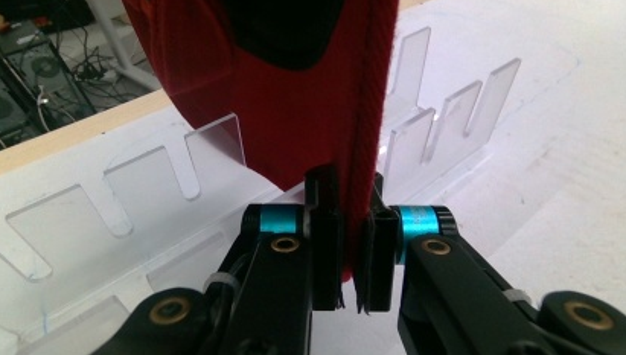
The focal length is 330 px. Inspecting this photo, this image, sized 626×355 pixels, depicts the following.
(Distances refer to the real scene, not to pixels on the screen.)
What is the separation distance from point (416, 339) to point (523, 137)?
0.227 metres

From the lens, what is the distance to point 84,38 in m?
2.013

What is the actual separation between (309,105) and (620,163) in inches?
9.35

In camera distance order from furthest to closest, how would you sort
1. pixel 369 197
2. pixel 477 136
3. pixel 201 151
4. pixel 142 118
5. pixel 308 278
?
pixel 142 118
pixel 477 136
pixel 201 151
pixel 369 197
pixel 308 278

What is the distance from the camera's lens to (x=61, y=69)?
1234 mm

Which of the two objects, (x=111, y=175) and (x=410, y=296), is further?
(x=111, y=175)

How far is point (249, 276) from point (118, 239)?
137 millimetres

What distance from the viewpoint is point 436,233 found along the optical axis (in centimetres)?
7.8

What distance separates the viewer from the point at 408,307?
7.6 centimetres

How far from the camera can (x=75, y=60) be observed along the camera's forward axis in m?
1.766

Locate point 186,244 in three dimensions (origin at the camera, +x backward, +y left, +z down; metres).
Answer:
(-0.195, 0.075, 0.040)

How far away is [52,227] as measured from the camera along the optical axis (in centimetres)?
14.2

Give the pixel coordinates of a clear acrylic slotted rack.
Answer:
(460,102)

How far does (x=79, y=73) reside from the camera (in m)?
1.525

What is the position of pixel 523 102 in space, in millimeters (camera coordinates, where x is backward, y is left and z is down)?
(-274, -174, -62)

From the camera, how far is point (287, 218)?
86 millimetres

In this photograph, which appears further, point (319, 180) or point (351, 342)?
point (351, 342)

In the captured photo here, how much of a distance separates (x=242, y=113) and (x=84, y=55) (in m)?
2.143

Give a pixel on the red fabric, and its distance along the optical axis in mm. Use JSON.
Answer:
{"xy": [291, 95], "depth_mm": 121}
